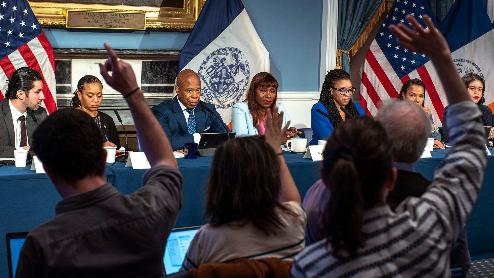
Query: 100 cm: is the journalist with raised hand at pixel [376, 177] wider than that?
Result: no
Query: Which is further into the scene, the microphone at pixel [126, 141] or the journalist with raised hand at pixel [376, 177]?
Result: the microphone
